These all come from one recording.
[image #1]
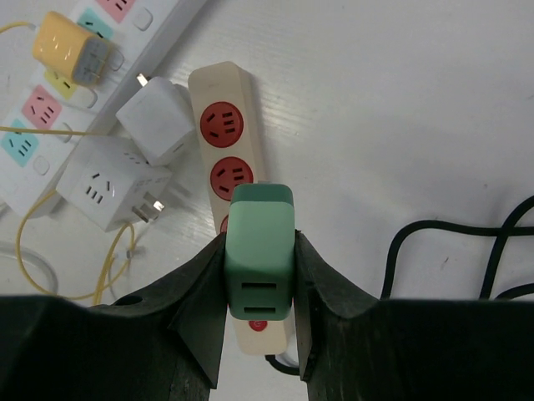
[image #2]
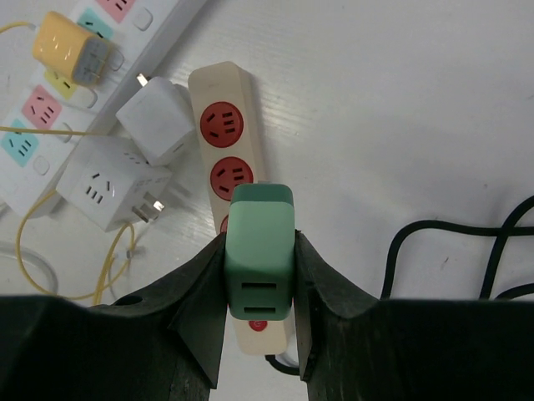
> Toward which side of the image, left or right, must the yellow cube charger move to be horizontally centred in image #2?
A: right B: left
A: right
